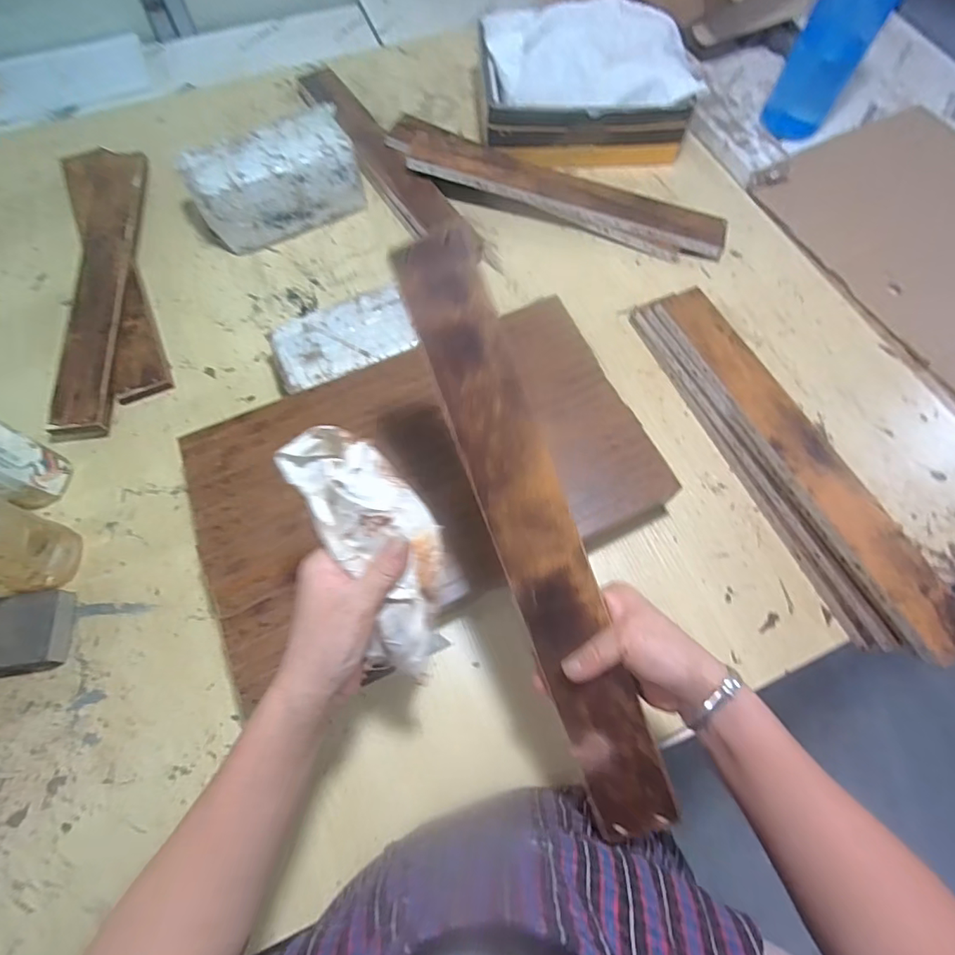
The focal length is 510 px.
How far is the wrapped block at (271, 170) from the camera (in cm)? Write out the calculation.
Edge pixels: (196, 208), (355, 153)
Actual size: about 23.4 cm
Size in pixels = sqrt((355 - 196)^2 + (208 - 153)^2) = 168 px
Depth = focal length * actual size / size in pixels = 510 * 23.4 / 168 = 71.0 cm
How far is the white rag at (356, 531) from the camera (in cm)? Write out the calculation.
Edge pixels: (306, 430), (422, 680)
Actual size: about 20.0 cm
Size in pixels = sqrt((422 - 306)^2 + (680 - 430)^2) = 276 px
Depth = focal length * actual size / size in pixels = 510 * 20.0 / 276 = 37.0 cm
